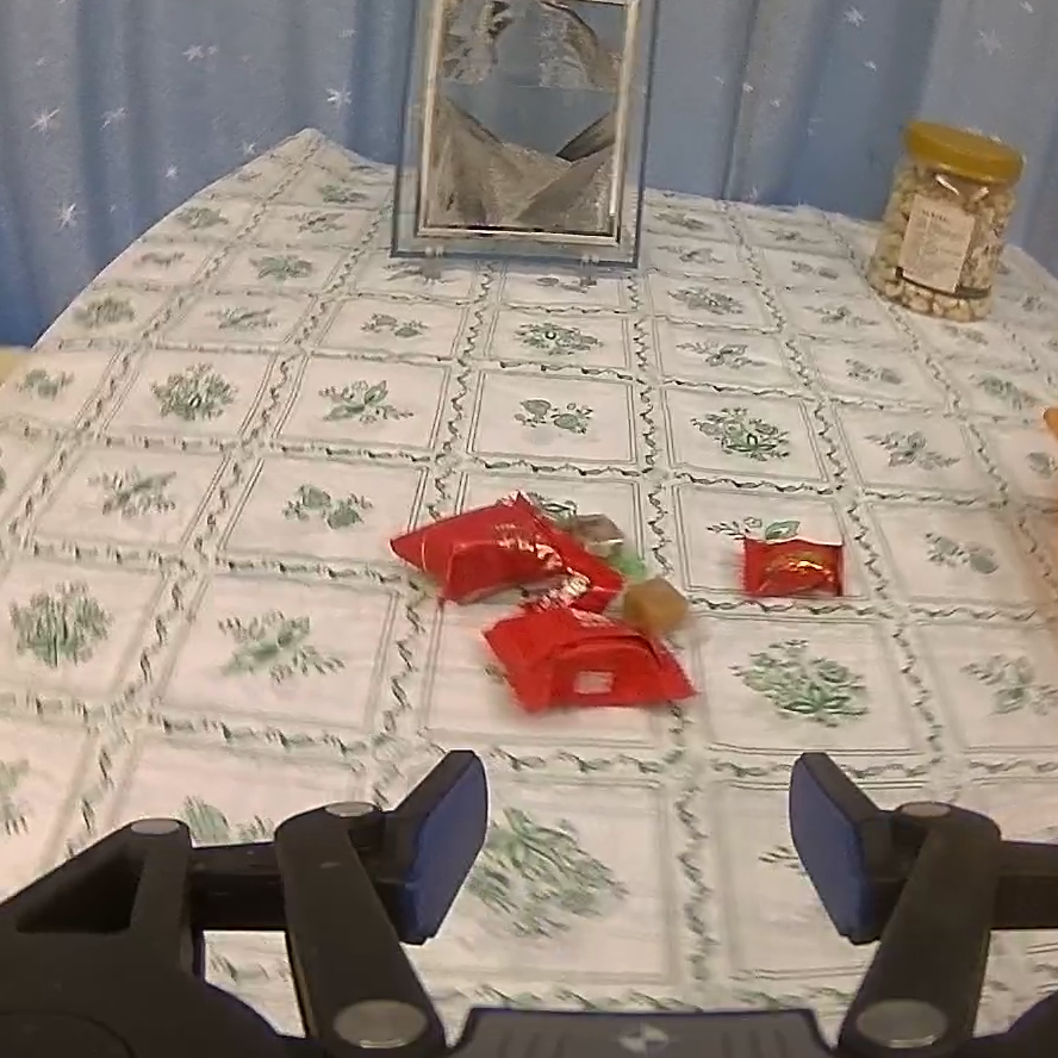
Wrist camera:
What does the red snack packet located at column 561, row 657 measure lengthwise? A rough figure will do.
I'd say 60 millimeters.
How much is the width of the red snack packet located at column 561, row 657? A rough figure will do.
It measures about 34 millimeters.
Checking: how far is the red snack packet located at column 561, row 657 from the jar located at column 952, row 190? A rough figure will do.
Around 501 millimeters, point to point.
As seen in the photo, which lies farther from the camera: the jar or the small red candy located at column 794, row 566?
I think the jar.
